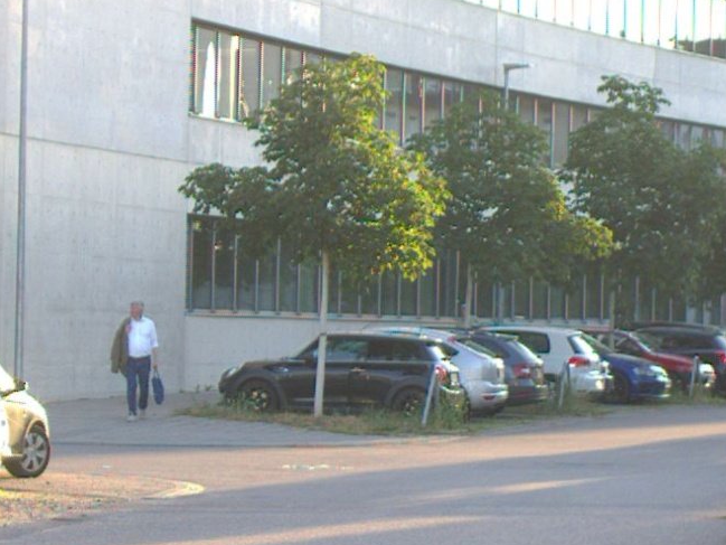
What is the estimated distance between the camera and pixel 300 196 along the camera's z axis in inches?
2308

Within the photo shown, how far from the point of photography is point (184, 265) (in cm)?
6696

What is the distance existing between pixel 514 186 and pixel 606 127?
11.4 meters

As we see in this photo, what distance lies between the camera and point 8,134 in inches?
2300

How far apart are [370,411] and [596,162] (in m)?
20.0

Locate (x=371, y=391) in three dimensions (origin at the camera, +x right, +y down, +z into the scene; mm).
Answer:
(144, 1827, 59631)

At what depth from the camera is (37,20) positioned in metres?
59.7

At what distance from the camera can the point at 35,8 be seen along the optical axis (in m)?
59.6

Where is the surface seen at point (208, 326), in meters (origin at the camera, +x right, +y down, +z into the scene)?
(-2.74, 0.94, 68.22)

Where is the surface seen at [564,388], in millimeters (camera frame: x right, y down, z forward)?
(3378, 1944, 64446)

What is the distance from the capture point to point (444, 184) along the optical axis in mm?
57682

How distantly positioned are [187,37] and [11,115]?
8696 mm

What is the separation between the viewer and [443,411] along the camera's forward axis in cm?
5804

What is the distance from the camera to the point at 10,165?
58.6 m

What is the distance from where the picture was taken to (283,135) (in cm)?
7232
